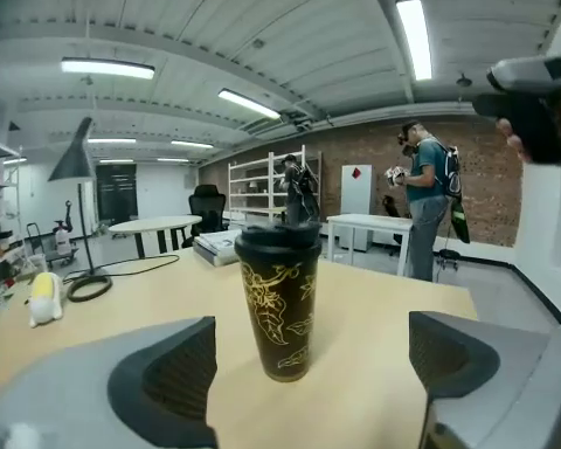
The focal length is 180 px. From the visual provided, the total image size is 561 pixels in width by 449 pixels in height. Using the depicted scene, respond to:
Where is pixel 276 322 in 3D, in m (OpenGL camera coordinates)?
(-0.006, -0.091, -0.153)

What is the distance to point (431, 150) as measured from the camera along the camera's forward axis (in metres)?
1.008

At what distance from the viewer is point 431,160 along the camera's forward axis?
1004 mm

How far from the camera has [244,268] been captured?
0.155 m

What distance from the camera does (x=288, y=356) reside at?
0.162 m

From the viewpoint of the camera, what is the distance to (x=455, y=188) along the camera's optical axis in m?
0.953

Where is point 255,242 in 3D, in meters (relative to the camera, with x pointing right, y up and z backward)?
(-0.021, -0.015, -0.149)

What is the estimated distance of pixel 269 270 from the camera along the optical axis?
5.61 inches

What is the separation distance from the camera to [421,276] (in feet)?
4.044

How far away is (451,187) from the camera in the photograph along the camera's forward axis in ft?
3.171

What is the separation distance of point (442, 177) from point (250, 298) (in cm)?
160.1

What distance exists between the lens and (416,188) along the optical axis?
3.873 feet

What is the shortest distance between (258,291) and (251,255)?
0.116ft

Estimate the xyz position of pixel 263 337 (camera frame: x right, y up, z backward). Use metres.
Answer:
(-0.021, -0.116, -0.165)
